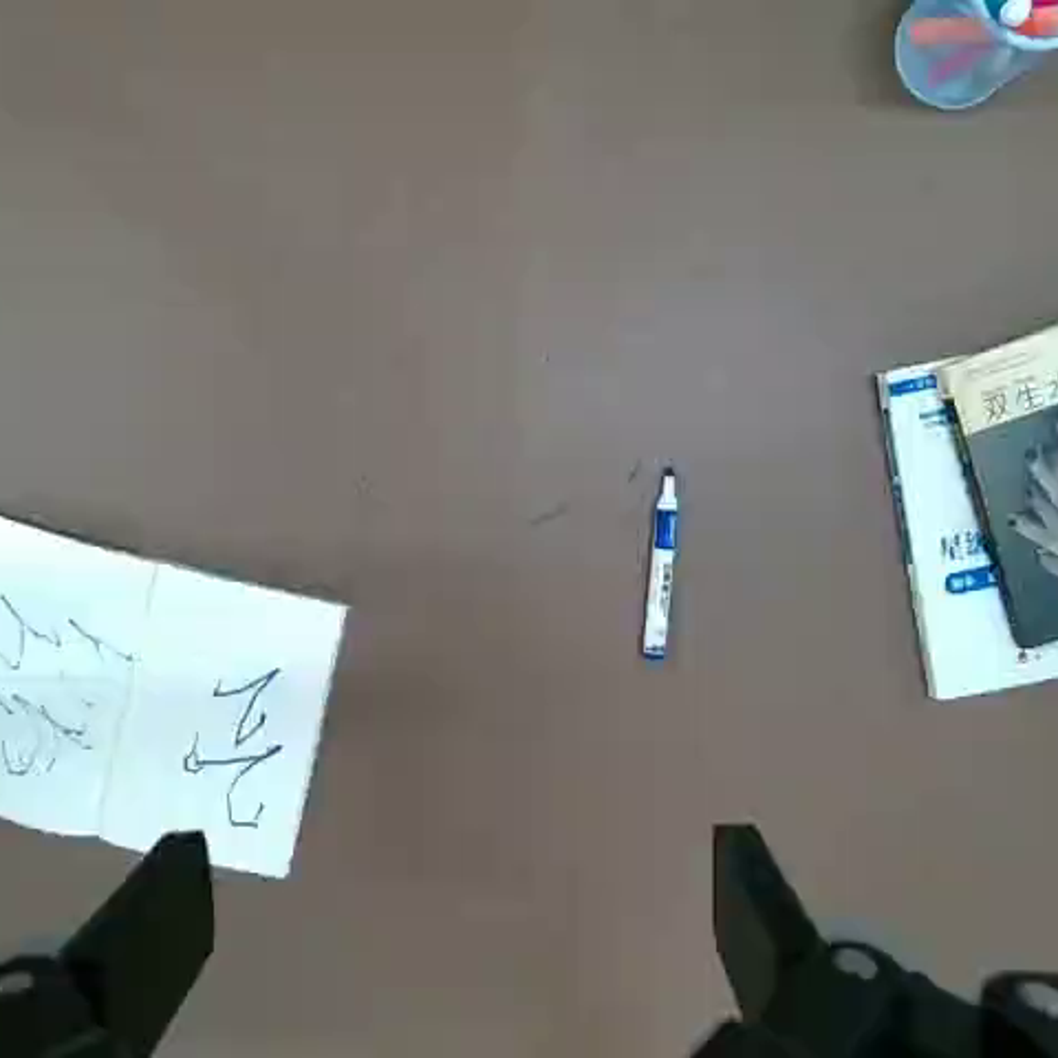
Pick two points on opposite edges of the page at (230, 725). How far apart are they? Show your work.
True span ~ 13.2 cm
Endpoints: (138, 704), (316, 745)
Span in the image = sqrt((316 - 138)**2 + (745 - 704)**2) = 183 px
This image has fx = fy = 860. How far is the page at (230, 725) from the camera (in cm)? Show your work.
Depth = focal length * true span / span in the image = 860 * 13.2 / 183 = 62.0 cm
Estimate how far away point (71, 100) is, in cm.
58.9
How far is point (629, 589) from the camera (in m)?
0.61
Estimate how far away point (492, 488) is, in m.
0.61
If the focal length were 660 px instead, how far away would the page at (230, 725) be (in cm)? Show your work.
Depth = focal length * true span / span in the image = 660 * 13.2 / 183 = 47.6 cm
